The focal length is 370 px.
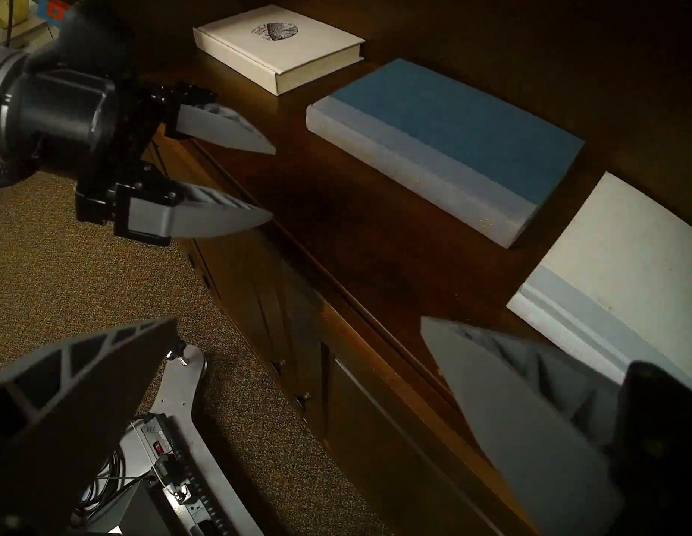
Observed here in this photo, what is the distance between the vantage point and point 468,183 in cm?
30.7

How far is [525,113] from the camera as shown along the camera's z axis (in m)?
0.37

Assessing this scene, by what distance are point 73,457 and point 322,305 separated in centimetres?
22.9

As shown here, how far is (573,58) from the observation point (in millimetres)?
309

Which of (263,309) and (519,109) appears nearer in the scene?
(519,109)

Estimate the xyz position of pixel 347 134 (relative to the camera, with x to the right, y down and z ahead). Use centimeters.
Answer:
(0.4, -13.4, 35.7)

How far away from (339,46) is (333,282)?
360 millimetres

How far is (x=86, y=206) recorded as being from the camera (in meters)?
0.17

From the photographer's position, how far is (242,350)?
3.398ft

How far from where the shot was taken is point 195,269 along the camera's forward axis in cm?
110.8

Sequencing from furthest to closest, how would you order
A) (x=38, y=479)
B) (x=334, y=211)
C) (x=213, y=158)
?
(x=213, y=158), (x=334, y=211), (x=38, y=479)

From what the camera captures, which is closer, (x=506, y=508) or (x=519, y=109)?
(x=506, y=508)

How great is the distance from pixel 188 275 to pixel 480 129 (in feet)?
3.49

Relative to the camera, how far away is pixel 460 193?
30.6 centimetres

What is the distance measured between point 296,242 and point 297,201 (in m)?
0.05

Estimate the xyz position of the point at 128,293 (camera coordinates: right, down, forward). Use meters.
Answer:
(-0.713, 0.096, 1.119)

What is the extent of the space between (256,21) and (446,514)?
691mm

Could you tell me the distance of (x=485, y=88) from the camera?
39.7 centimetres

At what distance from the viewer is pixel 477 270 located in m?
0.29

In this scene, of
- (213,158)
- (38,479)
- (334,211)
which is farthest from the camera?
(213,158)

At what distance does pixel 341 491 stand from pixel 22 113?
945 mm

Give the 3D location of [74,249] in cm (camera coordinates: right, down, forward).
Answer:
(-101.8, -5.1, 120.7)
